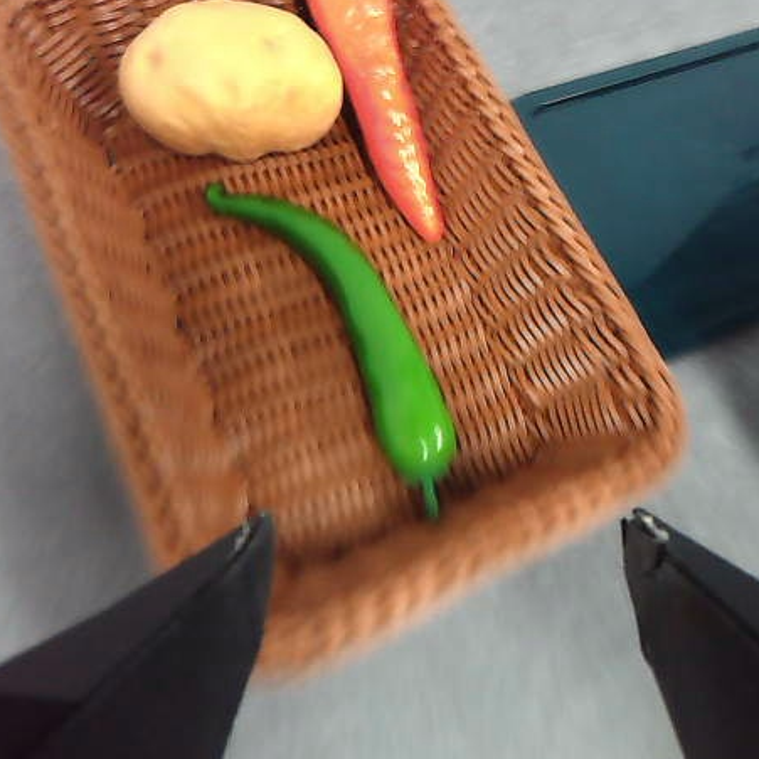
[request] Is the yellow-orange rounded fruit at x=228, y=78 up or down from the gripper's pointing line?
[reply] Up.
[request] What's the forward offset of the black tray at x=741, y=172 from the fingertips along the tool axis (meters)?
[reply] 0.330 m.
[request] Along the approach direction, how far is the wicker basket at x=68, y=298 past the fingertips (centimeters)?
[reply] 15.8 cm.
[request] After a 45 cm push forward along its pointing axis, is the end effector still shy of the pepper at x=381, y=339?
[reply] No.
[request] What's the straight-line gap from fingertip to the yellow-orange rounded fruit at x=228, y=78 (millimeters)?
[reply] 261 mm.
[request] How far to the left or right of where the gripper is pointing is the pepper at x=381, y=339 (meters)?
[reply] Left: 0.029 m.
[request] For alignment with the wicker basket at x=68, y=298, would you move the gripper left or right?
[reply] Left.
